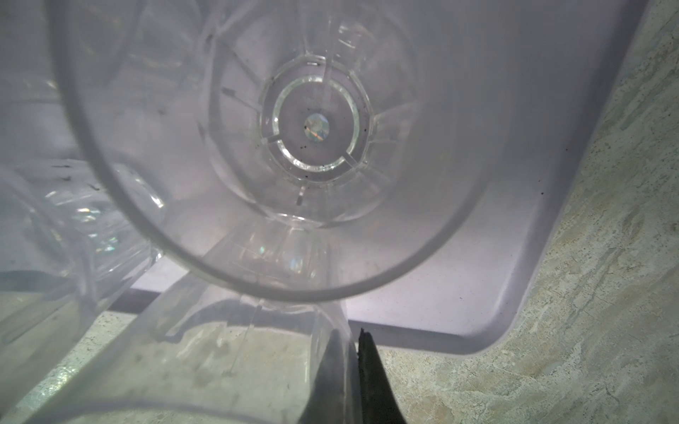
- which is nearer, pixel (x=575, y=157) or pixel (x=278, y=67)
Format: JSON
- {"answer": "pixel (x=278, y=67)"}
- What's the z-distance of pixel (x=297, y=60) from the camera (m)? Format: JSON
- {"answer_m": 0.120}
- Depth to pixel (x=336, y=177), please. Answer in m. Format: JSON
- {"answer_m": 0.137}
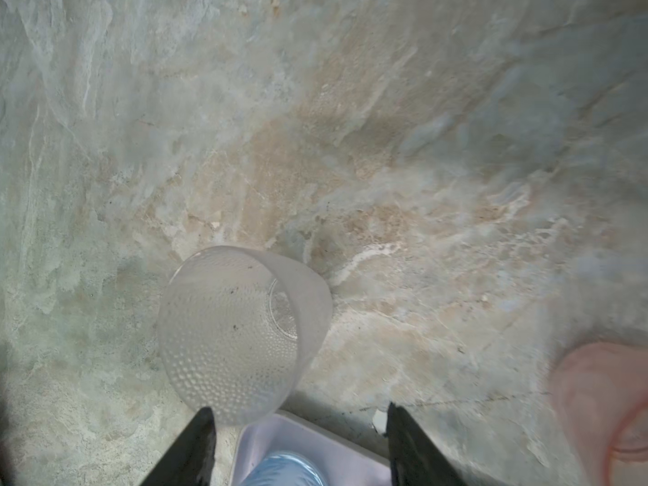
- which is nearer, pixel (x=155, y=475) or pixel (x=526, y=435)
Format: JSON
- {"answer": "pixel (x=155, y=475)"}
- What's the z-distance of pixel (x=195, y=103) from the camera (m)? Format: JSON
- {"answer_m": 0.265}
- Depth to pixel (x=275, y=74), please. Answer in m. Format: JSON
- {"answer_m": 0.243}
